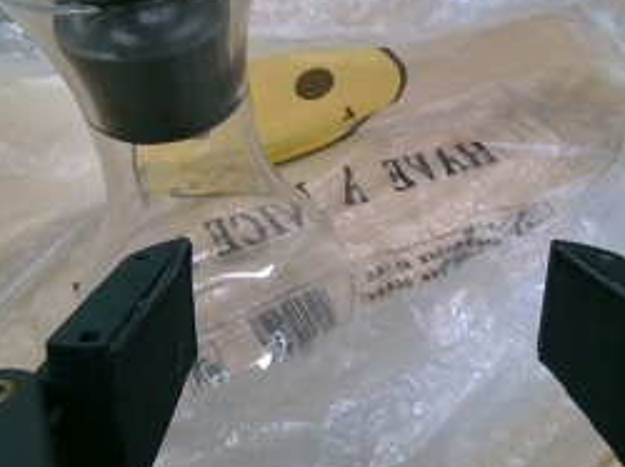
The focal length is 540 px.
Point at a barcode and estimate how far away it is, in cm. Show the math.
Location: (288, 323)
Endpoints: (261, 340), (331, 301)
Size in pixels = sqrt((331 - 261)^2 + (340 - 301)^2) = 80 px
Real size ≈ 3.0 cm
Depth = focal length * real size / size in pixels = 540 * 3.0 / 80 = 20.2 cm
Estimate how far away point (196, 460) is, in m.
0.114
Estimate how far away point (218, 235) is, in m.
0.219
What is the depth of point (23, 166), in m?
0.211
